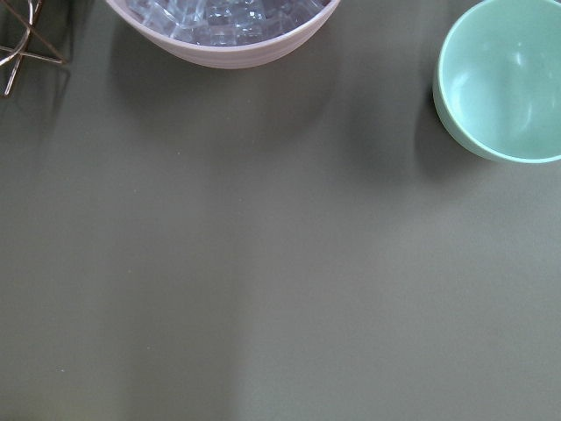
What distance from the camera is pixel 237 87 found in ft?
1.17

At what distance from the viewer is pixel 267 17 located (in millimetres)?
304

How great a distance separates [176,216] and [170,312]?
0.265 feet

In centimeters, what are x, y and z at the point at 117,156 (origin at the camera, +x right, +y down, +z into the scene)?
(-14.1, -4.5, 35.0)

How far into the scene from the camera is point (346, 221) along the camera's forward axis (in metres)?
0.35

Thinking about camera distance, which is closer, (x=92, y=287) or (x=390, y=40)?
(x=92, y=287)

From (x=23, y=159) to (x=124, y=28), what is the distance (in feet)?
0.48

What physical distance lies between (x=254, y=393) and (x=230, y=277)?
96 mm

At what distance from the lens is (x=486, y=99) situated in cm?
35.6

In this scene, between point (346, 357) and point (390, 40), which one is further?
point (390, 40)

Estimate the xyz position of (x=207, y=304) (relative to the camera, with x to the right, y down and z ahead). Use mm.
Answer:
(-62, 80, 339)

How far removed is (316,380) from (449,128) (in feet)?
0.76

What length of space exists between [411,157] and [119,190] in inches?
10.00

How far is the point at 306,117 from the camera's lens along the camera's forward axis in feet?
1.17

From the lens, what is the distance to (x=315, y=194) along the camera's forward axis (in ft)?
1.15

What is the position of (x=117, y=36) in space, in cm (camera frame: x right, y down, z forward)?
(-14.6, -15.4, 36.1)

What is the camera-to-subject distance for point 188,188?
0.35 meters

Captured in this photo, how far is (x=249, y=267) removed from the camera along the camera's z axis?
0.34m

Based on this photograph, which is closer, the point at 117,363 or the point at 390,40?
the point at 117,363

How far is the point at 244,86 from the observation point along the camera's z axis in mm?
358

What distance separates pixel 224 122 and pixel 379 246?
0.563 feet
